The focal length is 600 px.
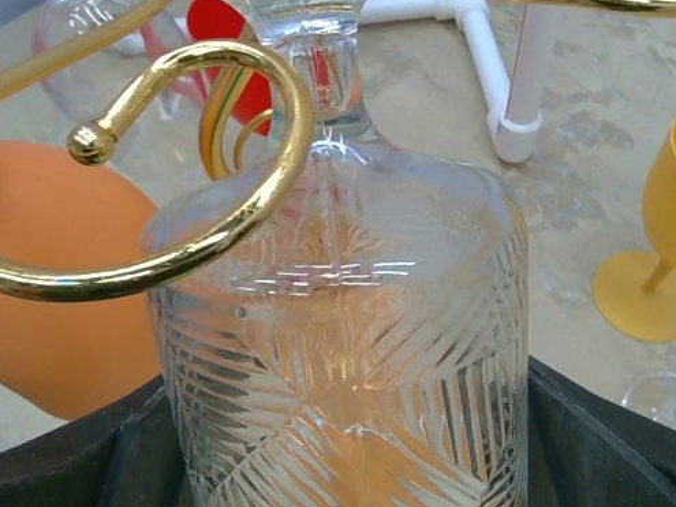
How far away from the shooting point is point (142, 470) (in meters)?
0.09

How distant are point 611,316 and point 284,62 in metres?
0.39

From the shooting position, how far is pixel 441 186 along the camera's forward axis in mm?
86

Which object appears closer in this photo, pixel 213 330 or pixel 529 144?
pixel 213 330

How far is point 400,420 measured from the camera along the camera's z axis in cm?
8.4

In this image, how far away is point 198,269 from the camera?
7.8 centimetres

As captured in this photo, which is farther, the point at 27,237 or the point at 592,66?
the point at 592,66

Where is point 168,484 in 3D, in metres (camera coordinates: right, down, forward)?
(-0.027, 0.037, 0.098)

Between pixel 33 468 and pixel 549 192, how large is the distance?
0.46 m

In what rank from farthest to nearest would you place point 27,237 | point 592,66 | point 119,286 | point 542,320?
point 592,66 → point 542,320 → point 27,237 → point 119,286

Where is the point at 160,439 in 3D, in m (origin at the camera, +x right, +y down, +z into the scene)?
(-0.028, 0.029, 0.095)

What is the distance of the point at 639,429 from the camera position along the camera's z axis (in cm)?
8.5

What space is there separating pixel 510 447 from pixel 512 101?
0.39 m

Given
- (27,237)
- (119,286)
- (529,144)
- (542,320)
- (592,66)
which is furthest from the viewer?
(592,66)

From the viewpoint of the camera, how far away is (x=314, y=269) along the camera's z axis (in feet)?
0.26

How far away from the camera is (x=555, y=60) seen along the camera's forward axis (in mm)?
552

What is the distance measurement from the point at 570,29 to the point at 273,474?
23.64 inches

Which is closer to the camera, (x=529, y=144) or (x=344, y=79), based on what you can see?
(x=344, y=79)

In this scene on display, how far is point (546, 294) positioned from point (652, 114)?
0.700 feet

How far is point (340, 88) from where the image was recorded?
0.09 m

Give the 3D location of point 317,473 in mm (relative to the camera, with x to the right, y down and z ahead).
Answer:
(-3, 31, 85)

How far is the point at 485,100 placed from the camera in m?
0.51
